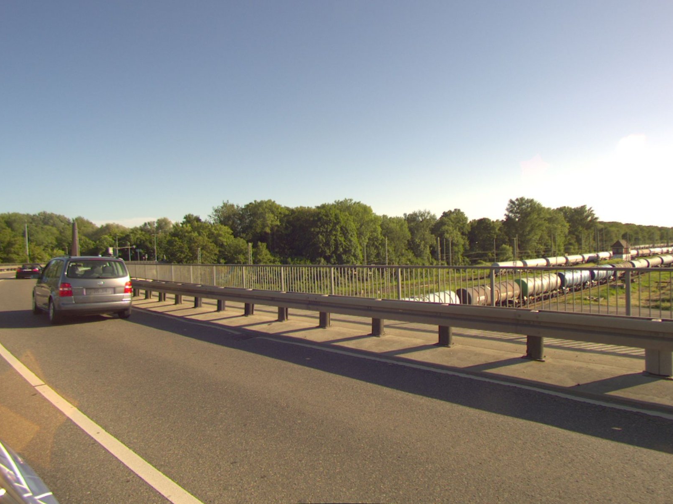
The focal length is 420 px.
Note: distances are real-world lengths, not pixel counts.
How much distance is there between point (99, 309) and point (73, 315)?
0.47m

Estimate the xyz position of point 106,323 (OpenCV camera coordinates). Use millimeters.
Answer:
(-5489, 1652, 10085)

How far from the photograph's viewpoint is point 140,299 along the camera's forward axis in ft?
31.6

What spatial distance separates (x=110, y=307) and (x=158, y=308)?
11.0ft

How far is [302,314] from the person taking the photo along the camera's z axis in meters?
9.74

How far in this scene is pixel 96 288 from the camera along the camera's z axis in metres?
9.04

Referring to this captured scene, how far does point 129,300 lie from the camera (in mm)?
9493

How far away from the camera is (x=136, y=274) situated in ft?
32.9

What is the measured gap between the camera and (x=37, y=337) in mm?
8265

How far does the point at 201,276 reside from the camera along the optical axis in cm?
1784

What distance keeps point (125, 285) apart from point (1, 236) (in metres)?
79.0

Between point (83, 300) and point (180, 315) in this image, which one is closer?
point (83, 300)

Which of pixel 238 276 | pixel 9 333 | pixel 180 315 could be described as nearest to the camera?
pixel 9 333

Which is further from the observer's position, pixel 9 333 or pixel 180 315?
pixel 180 315

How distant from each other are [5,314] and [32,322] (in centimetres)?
282

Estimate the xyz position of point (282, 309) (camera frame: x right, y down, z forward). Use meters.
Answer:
(-1.18, 1.20, 9.06)

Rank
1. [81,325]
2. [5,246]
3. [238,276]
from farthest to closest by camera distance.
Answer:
[5,246] > [238,276] > [81,325]

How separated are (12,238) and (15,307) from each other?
75598 mm

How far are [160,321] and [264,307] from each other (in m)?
2.58

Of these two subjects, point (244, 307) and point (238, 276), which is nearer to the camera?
point (244, 307)

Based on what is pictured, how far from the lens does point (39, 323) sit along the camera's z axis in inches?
403

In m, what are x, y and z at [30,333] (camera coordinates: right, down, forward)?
(-6.40, 1.66, 8.86)

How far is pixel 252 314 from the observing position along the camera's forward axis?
1012 cm
